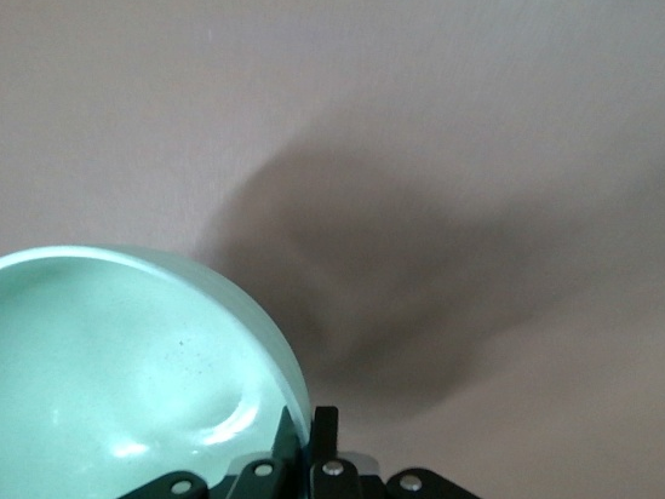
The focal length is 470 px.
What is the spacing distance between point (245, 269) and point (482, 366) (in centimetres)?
12.0

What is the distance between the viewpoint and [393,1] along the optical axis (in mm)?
180

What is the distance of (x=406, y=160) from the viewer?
19.4 centimetres

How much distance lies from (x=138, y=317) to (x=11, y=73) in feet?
0.502

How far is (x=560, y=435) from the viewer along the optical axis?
0.694 ft

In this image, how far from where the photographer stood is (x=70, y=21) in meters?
0.217

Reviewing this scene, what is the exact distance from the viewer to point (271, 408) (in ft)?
0.588

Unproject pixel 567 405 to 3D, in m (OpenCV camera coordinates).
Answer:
(0.106, 0.070, 0.207)

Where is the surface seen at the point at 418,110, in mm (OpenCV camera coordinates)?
(35, -56, 188)

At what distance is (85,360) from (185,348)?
3.7 centimetres

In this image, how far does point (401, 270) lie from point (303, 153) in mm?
67

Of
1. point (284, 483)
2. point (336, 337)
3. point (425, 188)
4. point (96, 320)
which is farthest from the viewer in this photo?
point (336, 337)

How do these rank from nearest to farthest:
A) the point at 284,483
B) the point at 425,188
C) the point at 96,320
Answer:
1. the point at 284,483
2. the point at 96,320
3. the point at 425,188

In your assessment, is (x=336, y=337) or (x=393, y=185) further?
(x=336, y=337)

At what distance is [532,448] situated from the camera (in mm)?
217

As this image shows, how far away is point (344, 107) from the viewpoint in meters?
0.195

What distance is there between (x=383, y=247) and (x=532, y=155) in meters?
0.071

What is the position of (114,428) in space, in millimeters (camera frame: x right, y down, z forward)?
(-86, 71, 184)

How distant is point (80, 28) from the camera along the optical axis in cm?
21.7

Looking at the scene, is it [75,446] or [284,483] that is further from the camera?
[75,446]

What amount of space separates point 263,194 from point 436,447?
148mm

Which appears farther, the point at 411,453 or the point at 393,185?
the point at 411,453

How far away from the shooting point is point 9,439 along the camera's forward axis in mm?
163
